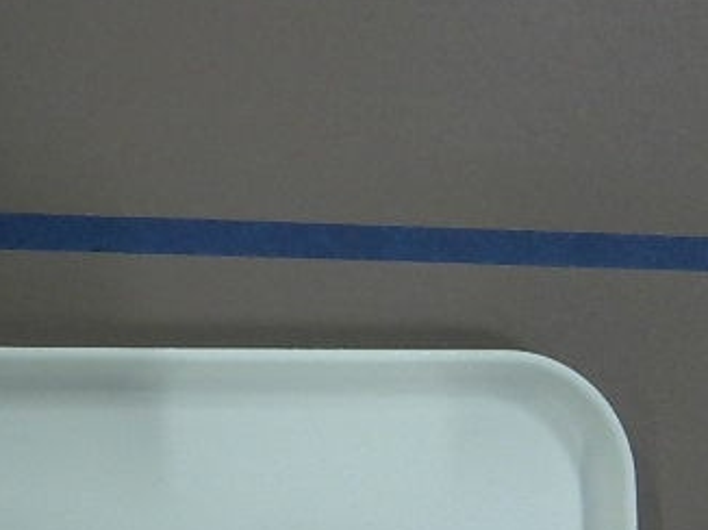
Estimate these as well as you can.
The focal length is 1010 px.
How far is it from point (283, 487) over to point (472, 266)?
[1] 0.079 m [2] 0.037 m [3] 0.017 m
1
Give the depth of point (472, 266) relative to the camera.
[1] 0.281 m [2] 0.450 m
1
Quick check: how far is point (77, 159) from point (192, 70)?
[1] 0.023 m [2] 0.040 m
2
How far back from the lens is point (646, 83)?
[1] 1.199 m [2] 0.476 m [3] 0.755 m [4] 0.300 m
4
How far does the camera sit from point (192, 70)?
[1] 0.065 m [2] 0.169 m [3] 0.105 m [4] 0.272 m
4
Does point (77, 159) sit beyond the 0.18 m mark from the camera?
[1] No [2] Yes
2
